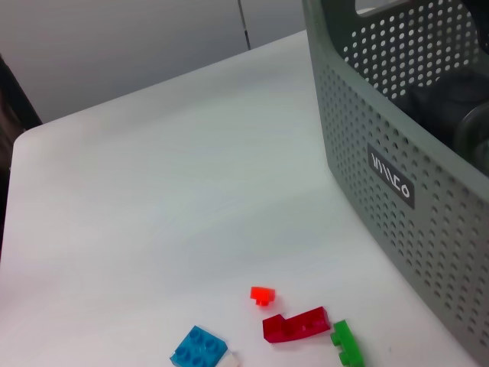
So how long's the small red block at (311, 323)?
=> ~1.9 inches
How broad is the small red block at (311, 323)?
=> ~0.7 inches
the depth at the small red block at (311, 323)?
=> ~13.6 inches
